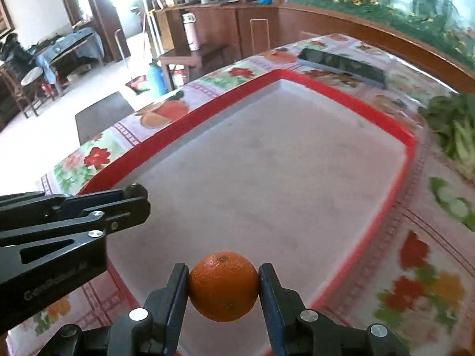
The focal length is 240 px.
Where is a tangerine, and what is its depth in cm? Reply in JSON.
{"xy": [223, 283], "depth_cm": 10.4}
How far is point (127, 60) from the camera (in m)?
2.697
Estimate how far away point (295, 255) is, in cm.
16.6
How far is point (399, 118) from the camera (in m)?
0.245
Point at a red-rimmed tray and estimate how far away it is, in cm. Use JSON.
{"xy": [283, 171], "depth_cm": 21.1}
